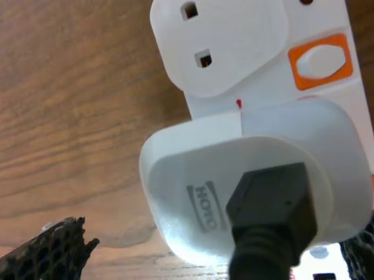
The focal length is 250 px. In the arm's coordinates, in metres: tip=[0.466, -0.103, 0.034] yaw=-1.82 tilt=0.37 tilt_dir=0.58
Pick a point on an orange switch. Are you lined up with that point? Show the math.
Orange switch: at (322, 63)
Where the gripper would land: (199, 231)
Error right in the image ≈ 0.040 m
Error up in the image ≈ 0.062 m
Image right, in the arm's axes = (cos(yaw), sin(yaw)) = (cos(-1.82), sin(-1.82)) = (-0.247, -0.969)
Image up, in the arm's axes = (-sin(yaw), cos(yaw)) = (0.969, -0.247)
Move = error right × image right + error up × image up = 0.040 × (-0.247, -0.969) + 0.062 × (0.969, -0.247) = (0.050, -0.054) m
New position = tip + move = (0.466, -0.103) + (0.050, -0.054) = (0.516, -0.157) m
Length of the move = √(0.050² + (-0.054)²) = 0.074 m
Lined up (within 0.02 m)? 0.074 ≥ 0.02, so no
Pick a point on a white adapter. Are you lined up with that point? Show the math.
White adapter: at (186, 175)
Where the gripper would land: (199, 231)
Error right in the image ≈ 0.000 m
Error up in the image ≈ 0.028 m
Image right, in the arm's axes = (cos(yaw), sin(yaw)) = (cos(-1.82), sin(-1.82)) = (-0.247, -0.969)
Image up, in the arm's axes = (-sin(yaw), cos(yaw)) = (0.969, -0.247)
Move = error right × image right + error up × image up = 0.000 × (-0.247, -0.969) + 0.028 × (0.969, -0.247) = (0.027, -0.007) m
New position = tip + move = (0.466, -0.103) + (0.027, -0.007) = (0.493, -0.110) m
Length of the move = √(0.027² + (-0.007)²) = 0.028 m
Lined up (within 0.02 m)? 0.028 ≥ 0.02, so no
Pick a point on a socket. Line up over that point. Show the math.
Socket: at (319, 31)
Where the gripper would land: (199, 231)
Error right in the image ≈ 0.038 m
Error up in the image ≈ 0.073 m
Image right, in the arm's axes = (cos(yaw), sin(yaw)) = (cos(-1.82), sin(-1.82)) = (-0.247, -0.969)
Image up, in the arm's axes = (-sin(yaw), cos(yaw)) = (0.969, -0.247)
Move = error right × image right + error up × image up = 0.038 × (-0.247, -0.969) + 0.073 × (0.969, -0.247) = (0.061, -0.055) m
New position = tip + move = (0.466, -0.103) + (0.061, -0.055) = (0.527, -0.158) m
Length of the move = √(0.061² + (-0.055)²) = 0.082 m
Lined up already (within 0.02 m)? 0.082 ≥ 0.02, so no
